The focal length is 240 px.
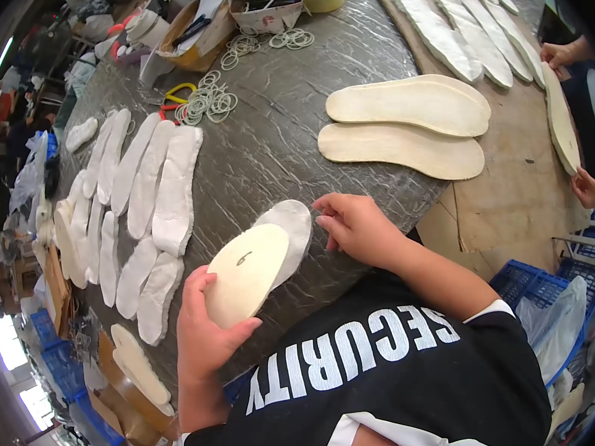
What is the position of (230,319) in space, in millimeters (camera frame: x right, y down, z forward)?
(-82, 119, 265)

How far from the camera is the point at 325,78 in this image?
35.2 centimetres

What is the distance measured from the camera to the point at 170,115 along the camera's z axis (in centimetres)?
44.4

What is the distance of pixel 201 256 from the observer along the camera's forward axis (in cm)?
42.6

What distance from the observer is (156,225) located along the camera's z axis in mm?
420

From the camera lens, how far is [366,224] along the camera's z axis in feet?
0.84

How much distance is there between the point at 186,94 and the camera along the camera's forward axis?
438 millimetres

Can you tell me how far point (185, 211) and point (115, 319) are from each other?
0.47 metres

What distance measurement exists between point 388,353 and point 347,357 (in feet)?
0.15

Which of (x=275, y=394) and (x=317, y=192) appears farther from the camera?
(x=317, y=192)

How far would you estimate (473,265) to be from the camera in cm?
92.7

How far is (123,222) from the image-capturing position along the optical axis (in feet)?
1.57

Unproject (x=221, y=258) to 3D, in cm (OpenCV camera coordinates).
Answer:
(-10.1, 4.7, 29.8)

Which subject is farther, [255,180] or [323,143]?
[255,180]

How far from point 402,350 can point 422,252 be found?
0.12 metres

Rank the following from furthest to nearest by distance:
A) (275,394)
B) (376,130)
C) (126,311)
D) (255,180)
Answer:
1. (126,311)
2. (255,180)
3. (376,130)
4. (275,394)

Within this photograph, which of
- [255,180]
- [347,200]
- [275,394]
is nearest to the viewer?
[275,394]

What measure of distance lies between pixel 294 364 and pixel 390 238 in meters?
0.18

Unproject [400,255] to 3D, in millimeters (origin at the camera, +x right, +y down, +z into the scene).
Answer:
(118, 35, 248)

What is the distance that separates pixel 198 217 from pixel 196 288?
20.8cm

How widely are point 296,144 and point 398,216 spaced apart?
19.9 centimetres

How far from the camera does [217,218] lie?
411mm
